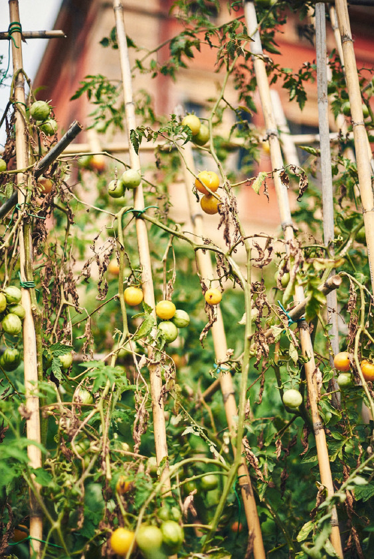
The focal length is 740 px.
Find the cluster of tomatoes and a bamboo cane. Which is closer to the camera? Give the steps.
Cluster of tomatoes: pixel (203, 177), depth ~ 128.0 cm
Bamboo cane: pixel (223, 378), depth ~ 146.5 cm
Depths: 128.0 < 146.5
Closer: cluster of tomatoes
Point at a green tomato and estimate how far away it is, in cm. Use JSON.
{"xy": [172, 536], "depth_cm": 103.5}
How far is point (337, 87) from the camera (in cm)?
166.8
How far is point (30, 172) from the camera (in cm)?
128.0
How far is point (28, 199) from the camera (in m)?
1.260
